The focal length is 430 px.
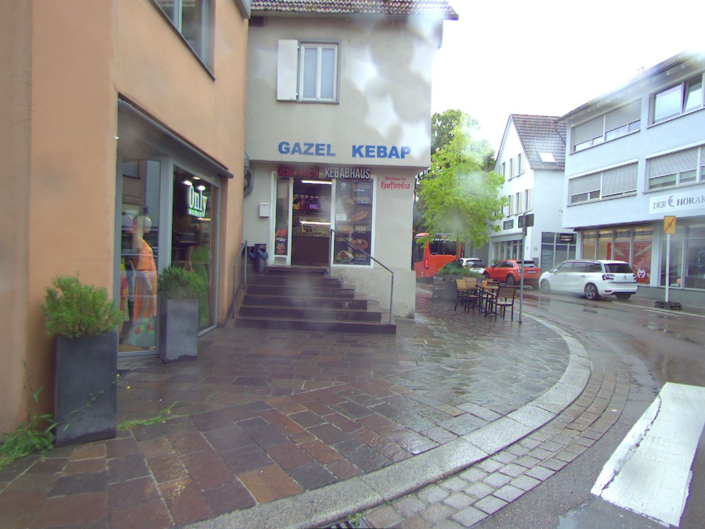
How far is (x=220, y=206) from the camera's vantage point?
8.05 metres

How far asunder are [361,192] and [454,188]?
645cm

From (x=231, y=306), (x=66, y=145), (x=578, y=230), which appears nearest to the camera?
(x=66, y=145)

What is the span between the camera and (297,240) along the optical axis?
14.0m

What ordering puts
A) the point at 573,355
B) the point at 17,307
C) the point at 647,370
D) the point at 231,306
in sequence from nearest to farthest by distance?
1. the point at 17,307
2. the point at 573,355
3. the point at 231,306
4. the point at 647,370

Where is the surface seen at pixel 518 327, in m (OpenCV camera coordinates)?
(3.62, 1.32, 9.43)

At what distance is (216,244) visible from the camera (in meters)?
8.04

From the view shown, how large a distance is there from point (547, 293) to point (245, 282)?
54.8 ft

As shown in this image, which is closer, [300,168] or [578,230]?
[300,168]

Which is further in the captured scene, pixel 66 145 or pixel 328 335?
pixel 328 335

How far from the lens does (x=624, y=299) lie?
17327 mm

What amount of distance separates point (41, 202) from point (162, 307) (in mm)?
2381

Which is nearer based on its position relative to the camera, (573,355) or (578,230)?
(573,355)

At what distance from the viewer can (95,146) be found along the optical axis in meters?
4.04

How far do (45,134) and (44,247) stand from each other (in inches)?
33.0

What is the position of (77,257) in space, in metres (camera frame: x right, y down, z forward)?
(-2.43, -0.06, 3.84)

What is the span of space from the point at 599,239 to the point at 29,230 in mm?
26058

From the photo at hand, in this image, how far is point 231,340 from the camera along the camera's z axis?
27.2 feet

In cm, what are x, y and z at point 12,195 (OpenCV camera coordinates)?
(-249, -48, 317)

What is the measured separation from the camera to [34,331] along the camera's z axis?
3312mm

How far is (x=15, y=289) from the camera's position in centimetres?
318

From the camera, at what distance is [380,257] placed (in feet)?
34.1

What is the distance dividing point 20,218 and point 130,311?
2.92m
